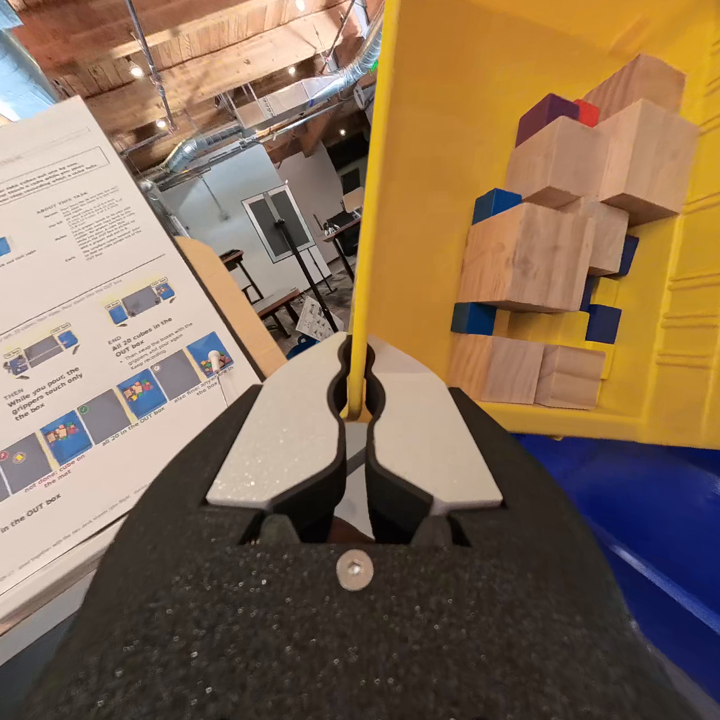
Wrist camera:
Query: Answer this for the image: the spot at pixel <84, 62> closer to the camera than the spot at pixel <21, 539>?
a: No b: Yes
Result: a: No
Query: I'm checking: the spot at pixel <34, 90> further than 100 centimetres from the camera?
a: Yes b: No
Result: a: Yes
Query: Estimate how far from the lens the spot at pixel <378, 159> is.
a: 29.7 centimetres b: 18.1 centimetres c: 11.1 centimetres
Result: c: 11.1 centimetres
